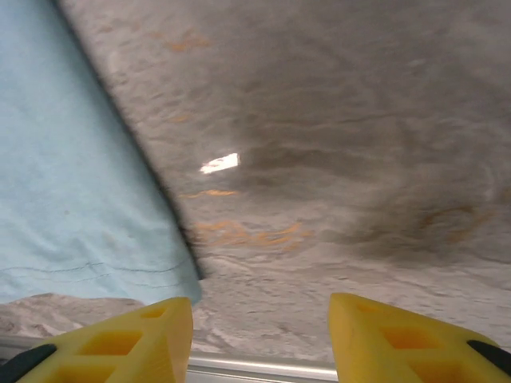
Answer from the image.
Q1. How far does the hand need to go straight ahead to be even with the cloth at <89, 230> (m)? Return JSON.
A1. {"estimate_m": 0.046}

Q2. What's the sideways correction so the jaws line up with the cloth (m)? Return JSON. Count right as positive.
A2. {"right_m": -0.074}

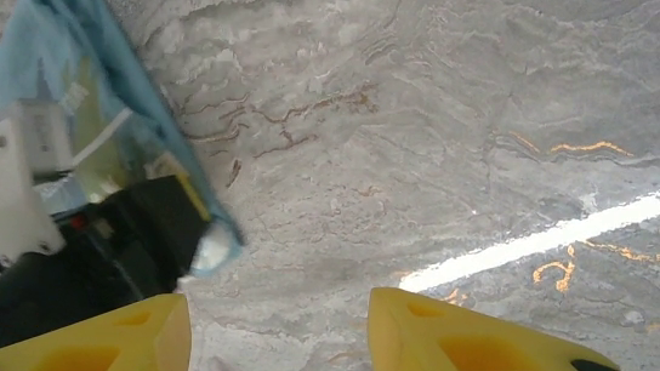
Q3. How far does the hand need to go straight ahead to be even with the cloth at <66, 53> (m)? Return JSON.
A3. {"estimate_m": 0.250}

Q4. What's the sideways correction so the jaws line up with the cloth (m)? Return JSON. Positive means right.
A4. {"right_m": -0.144}

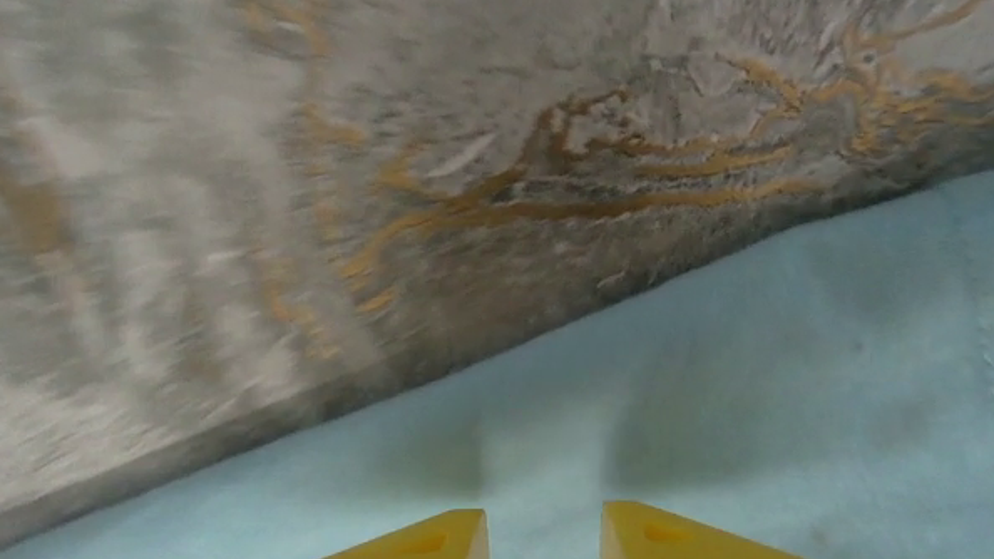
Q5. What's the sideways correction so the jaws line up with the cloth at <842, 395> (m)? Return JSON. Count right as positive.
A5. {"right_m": 0.041}

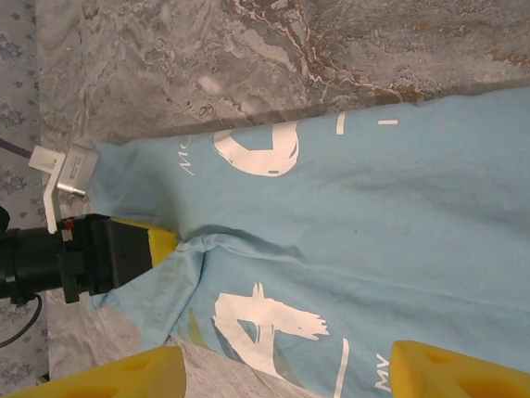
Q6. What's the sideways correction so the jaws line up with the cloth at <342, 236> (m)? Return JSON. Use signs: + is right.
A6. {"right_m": 0.042}

